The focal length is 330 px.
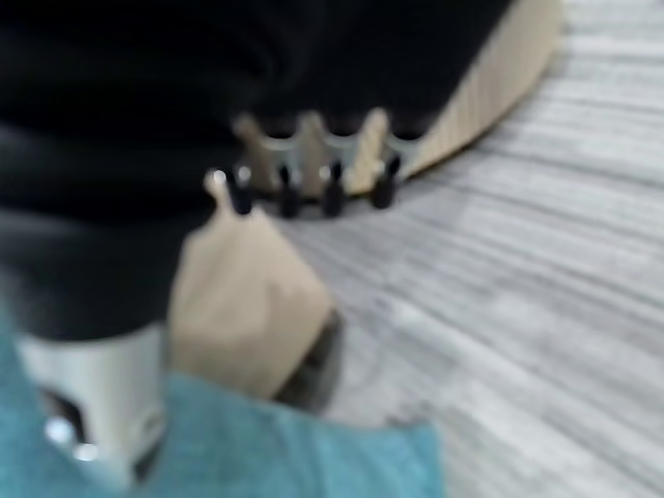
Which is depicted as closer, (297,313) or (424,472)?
(424,472)

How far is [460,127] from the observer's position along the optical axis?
41.9 cm

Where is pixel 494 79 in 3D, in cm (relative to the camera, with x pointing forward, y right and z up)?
(40.4, 21.9, 22.9)

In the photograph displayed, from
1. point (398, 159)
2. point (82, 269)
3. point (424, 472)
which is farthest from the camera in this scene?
point (424, 472)

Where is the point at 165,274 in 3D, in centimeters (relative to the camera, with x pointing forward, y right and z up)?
(7.1, -3.3, -0.2)

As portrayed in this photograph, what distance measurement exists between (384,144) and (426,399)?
279 mm

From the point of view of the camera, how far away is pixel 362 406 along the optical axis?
35.1cm

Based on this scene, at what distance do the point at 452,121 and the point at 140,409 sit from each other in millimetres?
451

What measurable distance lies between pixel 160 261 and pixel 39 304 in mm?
23

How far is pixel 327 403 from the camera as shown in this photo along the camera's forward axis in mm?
374

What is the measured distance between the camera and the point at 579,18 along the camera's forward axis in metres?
0.49

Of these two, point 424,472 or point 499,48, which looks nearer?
point 424,472

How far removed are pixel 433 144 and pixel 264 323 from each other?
308mm

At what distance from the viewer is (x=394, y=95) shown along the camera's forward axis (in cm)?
8.3

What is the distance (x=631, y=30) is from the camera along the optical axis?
42.9 cm

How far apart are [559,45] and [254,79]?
632mm

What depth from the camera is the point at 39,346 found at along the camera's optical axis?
6.8 centimetres

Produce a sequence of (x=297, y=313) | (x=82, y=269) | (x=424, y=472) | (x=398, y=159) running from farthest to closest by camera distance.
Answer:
1. (x=297, y=313)
2. (x=424, y=472)
3. (x=398, y=159)
4. (x=82, y=269)

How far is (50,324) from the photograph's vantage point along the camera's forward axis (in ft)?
0.22

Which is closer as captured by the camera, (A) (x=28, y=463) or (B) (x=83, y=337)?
(B) (x=83, y=337)

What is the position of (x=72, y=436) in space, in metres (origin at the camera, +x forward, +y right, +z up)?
(0.082, -0.061, -0.043)

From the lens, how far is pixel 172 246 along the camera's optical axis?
0.222 feet
